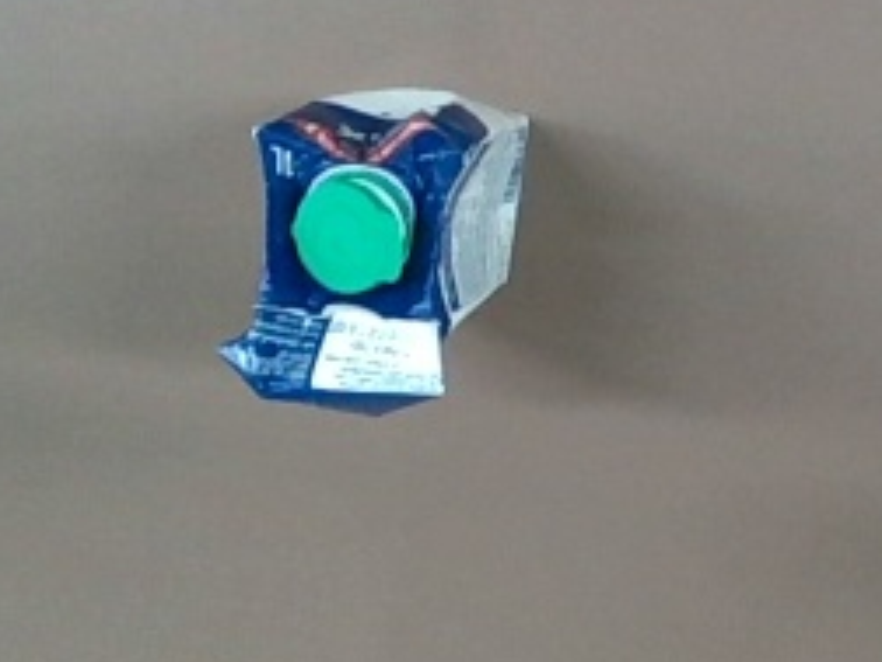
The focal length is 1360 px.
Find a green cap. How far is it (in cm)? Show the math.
Pixel: (355, 239)
Edge pixels: (353, 166), (353, 292)
Size in pixels = 292 − 166 = 126 px
Real size ≈ 3.3 cm
Distance from the camera = focal length × real size / size in pixels = 1360 × 3.3 / 126 = 35.6 cm
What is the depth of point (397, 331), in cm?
36.6
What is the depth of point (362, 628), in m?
0.595
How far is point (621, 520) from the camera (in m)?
0.588
